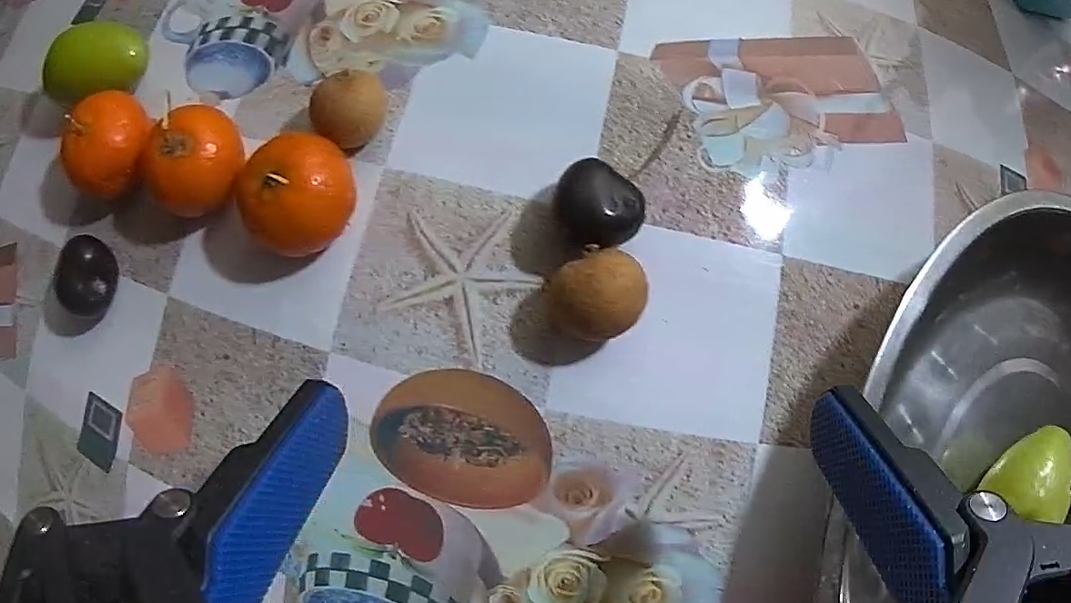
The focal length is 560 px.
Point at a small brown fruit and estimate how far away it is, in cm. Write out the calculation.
Position in the image: (597, 296)
Edges: (552, 318), (645, 274)
Span in pixels = √((645 − 552)² + (318 − 274)²) = 103 px
Physical span ≈ 2.8 cm
Depth = focal length × physical span / span in pixels = 560 × 2.8 / 103 = 15.2 cm
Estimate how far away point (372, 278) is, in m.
0.16
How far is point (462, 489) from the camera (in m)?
0.15
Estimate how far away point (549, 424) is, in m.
0.15
